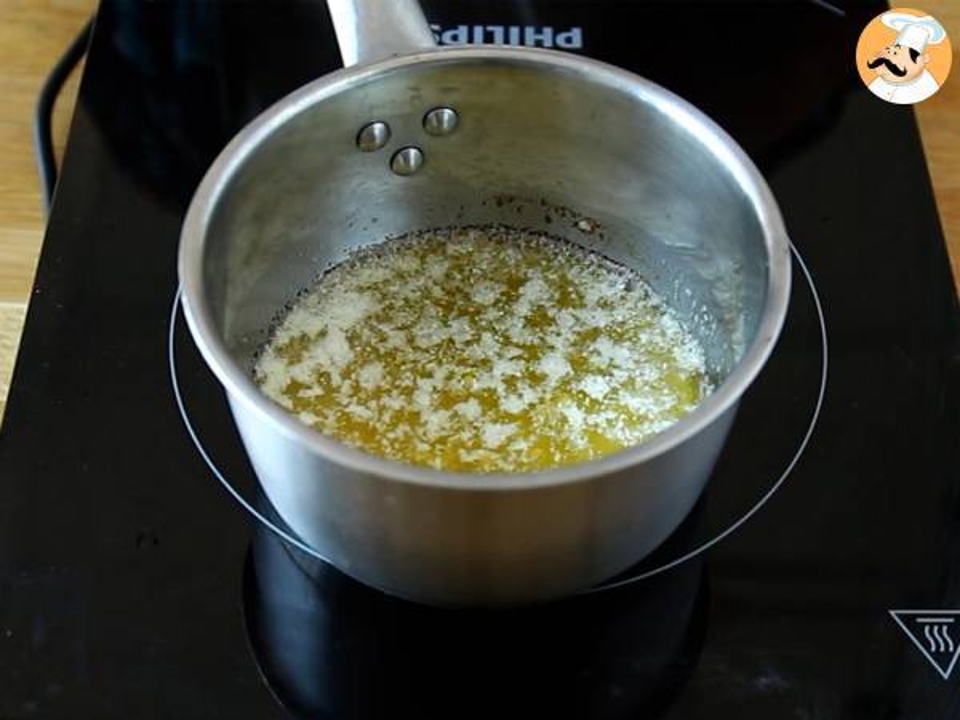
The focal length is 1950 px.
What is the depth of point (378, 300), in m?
0.649
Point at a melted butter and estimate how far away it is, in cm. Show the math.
Position in the image: (482, 352)
Opposite edges: (264, 349), (703, 359)
Span in the image = sqrt((703 - 264)**2 + (359 - 349)**2) = 439 px
True span ~ 14.3 cm
Depth = focal length * true span / span in the image = 1950 * 14.3 / 439 = 63.5 cm
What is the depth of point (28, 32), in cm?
74.0
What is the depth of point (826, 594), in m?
0.590
